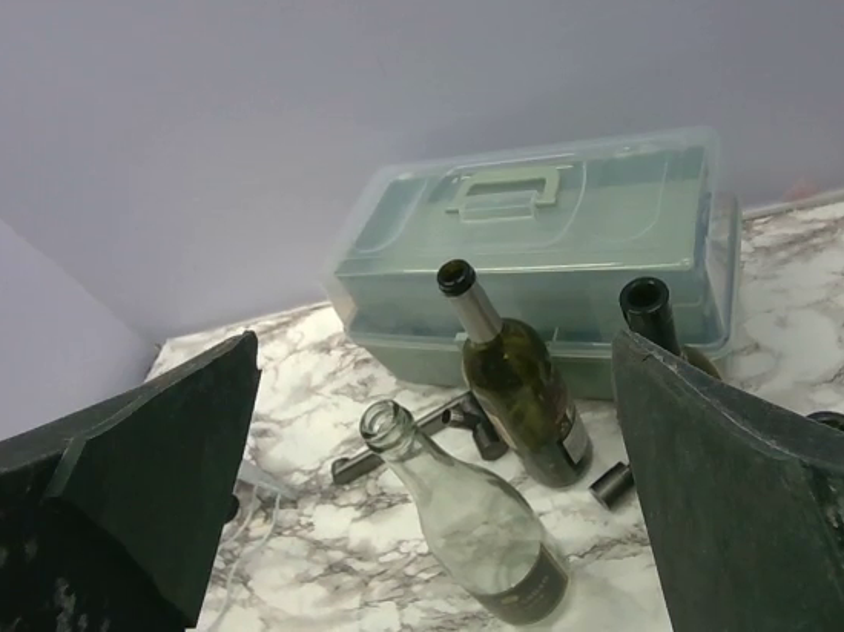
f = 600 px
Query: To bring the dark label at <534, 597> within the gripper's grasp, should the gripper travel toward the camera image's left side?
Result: no
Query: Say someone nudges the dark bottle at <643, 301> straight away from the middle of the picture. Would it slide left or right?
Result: right
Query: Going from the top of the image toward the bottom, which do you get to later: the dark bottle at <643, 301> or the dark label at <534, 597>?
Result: the dark label
